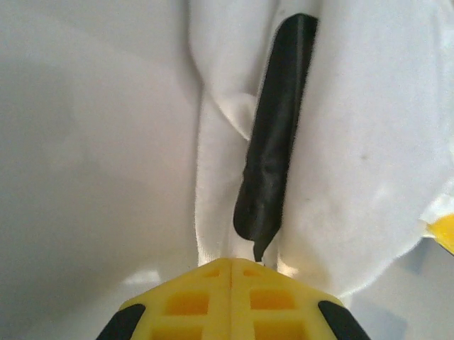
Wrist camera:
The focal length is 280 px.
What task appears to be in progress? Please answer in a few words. Possibly grasping a black object on cloth
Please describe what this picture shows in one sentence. A yellow gripper with black parts is positioned at the bottom of the view, near a long, narrow black object resting on a white cloth against a pale, smooth surface.
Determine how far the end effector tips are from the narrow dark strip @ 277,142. 0.046 metres.
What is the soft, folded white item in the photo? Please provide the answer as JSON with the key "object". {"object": "cloth"}
